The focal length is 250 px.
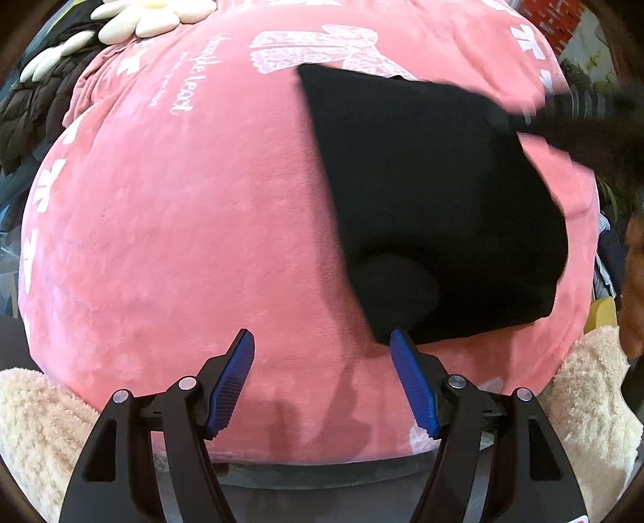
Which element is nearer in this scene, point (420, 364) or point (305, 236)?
point (420, 364)

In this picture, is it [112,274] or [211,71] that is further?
[211,71]

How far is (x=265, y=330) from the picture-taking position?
16.8 centimetres

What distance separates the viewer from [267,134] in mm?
199

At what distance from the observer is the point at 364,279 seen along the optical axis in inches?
6.91

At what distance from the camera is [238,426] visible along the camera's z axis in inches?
6.17

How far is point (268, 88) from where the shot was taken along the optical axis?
8.51 inches

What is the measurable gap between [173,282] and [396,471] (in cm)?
24.9

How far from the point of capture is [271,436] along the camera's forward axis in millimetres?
157

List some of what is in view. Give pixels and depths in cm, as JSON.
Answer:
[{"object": "pink fleece blanket", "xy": [181, 241], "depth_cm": 17.5}, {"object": "black garment", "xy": [435, 193], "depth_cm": 18.0}]

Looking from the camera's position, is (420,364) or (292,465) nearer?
(420,364)

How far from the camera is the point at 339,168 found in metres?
0.191

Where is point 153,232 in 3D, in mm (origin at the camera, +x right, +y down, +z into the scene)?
(-146, -32, 176)

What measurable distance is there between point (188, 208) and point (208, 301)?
0.081 m

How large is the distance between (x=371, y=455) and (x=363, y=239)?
176 mm

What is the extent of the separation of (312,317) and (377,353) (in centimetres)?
5.5

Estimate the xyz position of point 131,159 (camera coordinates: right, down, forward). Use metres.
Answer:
(-0.213, -0.124, 0.194)

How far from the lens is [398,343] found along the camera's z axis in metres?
0.105
